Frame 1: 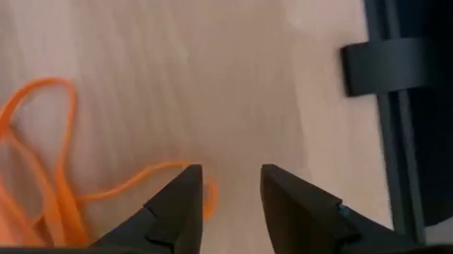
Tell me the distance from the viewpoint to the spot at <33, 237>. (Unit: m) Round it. 0.12
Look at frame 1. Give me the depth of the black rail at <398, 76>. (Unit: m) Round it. 0.16
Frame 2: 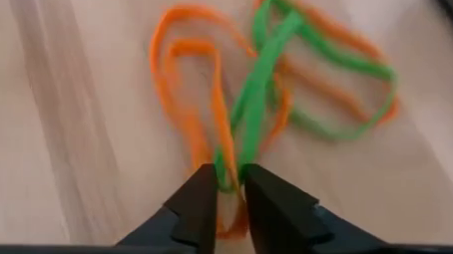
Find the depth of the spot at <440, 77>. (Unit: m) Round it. 0.15
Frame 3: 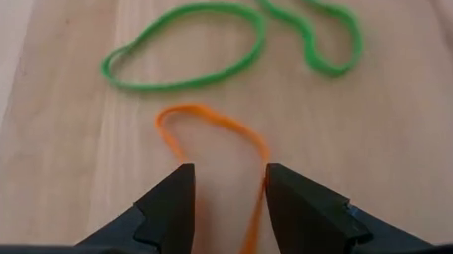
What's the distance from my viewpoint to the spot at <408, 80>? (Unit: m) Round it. 0.13
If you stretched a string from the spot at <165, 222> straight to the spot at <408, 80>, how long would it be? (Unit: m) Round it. 0.11
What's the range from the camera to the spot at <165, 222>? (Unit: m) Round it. 0.07
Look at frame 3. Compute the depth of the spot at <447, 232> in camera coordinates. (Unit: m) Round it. 0.11
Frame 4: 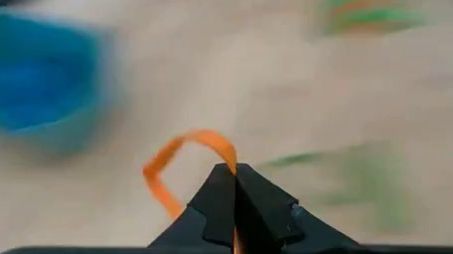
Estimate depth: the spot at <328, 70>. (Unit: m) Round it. 0.34
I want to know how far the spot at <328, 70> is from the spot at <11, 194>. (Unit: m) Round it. 0.31
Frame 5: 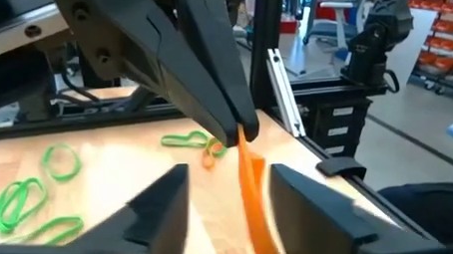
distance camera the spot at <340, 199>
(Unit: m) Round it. 0.08
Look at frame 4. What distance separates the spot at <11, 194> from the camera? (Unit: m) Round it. 0.24
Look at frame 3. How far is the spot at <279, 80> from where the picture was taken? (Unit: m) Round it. 0.13
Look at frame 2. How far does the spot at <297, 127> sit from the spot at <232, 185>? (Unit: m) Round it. 0.04
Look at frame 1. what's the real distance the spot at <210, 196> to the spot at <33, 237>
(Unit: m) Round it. 0.07
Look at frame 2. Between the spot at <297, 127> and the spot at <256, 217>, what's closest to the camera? spot at <256, 217>
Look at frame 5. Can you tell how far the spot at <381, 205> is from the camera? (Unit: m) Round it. 0.36
